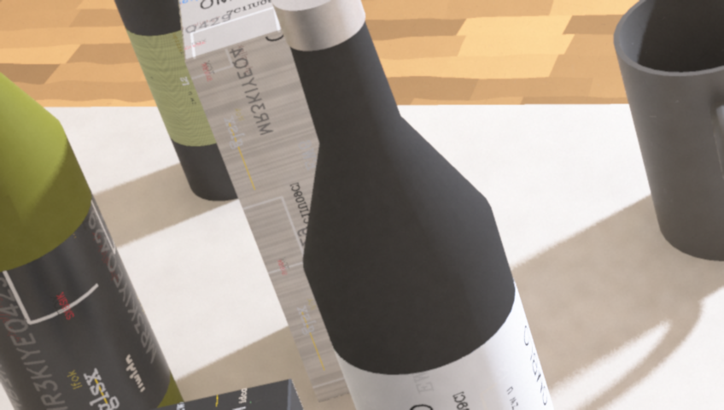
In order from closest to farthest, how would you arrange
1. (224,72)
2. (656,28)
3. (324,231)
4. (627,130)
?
1. (324,231)
2. (224,72)
3. (656,28)
4. (627,130)

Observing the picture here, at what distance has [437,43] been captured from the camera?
2.515 meters

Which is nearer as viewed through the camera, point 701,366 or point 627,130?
point 701,366

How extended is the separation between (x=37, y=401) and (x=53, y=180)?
0.383 ft

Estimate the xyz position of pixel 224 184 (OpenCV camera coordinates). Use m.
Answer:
(-0.079, -0.012, 1.185)

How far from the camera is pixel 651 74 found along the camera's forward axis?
3.188 ft

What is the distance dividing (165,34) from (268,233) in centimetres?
20.3

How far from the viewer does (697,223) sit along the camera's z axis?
1.017 meters

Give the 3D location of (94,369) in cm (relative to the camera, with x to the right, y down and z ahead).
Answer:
(-12.4, 7.6, 96.0)

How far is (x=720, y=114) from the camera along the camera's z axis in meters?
0.955

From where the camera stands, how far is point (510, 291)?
80.0cm

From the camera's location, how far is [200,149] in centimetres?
117.2

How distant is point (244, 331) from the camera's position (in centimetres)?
108.9

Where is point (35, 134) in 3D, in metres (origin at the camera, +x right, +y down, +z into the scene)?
(-0.143, -0.031, 0.911)

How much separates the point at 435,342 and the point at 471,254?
3.6 cm

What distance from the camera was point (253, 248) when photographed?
114.7 centimetres

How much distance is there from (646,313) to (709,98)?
0.114m

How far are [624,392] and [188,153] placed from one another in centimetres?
32.6

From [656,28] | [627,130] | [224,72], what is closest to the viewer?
[224,72]

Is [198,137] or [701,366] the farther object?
[198,137]

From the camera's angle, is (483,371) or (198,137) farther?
(198,137)

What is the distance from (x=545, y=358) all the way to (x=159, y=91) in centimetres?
28.8

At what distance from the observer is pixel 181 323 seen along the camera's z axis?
111.0 cm
